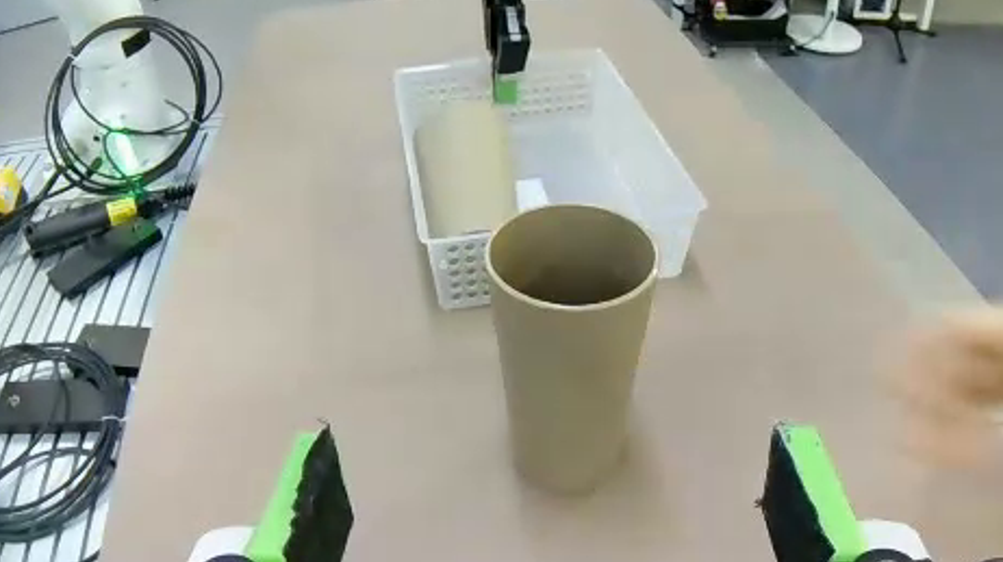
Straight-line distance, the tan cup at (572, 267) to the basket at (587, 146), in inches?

14.6

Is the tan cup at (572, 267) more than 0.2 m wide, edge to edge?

no

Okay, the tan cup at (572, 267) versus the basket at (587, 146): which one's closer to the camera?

tan cup

